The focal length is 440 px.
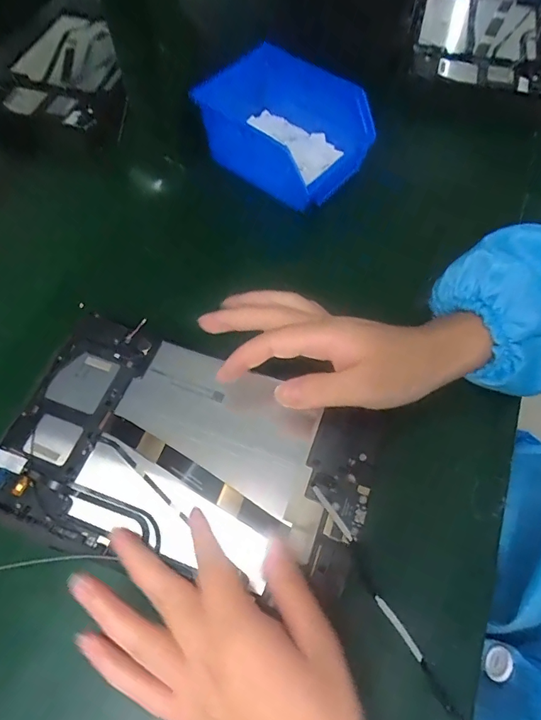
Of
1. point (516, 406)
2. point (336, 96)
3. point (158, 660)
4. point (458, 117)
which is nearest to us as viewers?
point (158, 660)

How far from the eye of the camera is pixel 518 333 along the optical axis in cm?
28.1

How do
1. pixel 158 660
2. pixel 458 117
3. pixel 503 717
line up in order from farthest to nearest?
pixel 458 117 > pixel 503 717 > pixel 158 660

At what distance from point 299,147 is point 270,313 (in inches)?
9.33

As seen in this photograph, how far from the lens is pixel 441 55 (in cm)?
49.3

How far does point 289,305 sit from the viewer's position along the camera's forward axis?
12.10 inches

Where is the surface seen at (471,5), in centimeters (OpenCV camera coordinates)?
(26.2, -46.2, 57.8)

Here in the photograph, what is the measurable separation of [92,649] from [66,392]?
0.537 ft

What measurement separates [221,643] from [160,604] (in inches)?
1.57

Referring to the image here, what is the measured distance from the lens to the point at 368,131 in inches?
16.47

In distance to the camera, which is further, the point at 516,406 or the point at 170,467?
the point at 516,406

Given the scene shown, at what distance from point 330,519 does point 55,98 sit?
0.519 meters

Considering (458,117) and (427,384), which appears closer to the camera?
(427,384)

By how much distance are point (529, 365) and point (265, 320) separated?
6.96 inches

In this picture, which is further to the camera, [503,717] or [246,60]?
[246,60]

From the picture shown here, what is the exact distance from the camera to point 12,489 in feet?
0.935

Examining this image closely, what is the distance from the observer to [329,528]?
275 millimetres

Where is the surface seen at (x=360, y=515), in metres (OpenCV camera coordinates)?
(0.056, 0.097, 0.277)

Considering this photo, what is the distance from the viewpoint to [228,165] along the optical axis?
44.1 centimetres

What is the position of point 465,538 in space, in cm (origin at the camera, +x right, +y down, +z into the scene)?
(13.2, 12.1, 30.1)

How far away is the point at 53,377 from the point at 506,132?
0.543 m

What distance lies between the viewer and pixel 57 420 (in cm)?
30.9

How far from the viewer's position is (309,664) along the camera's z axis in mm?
206
